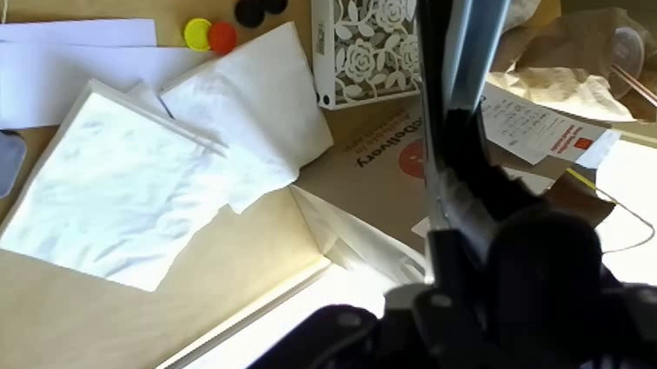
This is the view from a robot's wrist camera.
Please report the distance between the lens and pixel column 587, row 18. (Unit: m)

0.766 meters

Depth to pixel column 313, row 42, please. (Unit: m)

0.727 meters

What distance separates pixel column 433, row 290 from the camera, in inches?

5.1 inches

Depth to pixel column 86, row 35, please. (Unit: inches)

23.3 inches

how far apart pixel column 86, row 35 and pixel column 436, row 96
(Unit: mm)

488 millimeters

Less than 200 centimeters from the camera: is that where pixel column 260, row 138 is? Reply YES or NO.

YES

